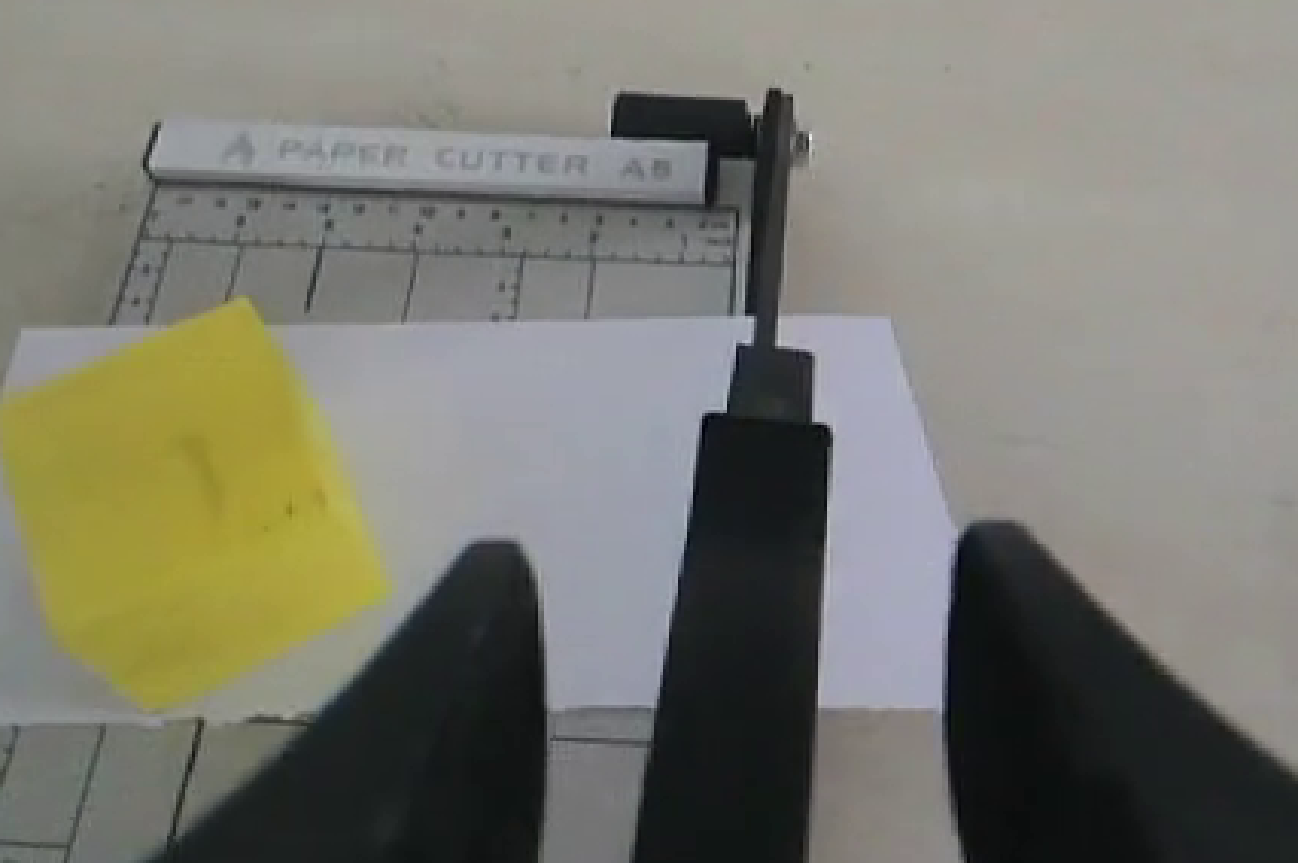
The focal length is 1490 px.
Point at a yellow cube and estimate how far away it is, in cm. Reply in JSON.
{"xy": [193, 530], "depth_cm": 31.8}
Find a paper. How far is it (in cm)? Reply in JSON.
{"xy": [545, 436], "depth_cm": 39.4}
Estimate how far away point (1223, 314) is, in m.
0.448
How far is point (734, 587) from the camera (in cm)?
19.0
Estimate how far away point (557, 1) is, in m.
0.526
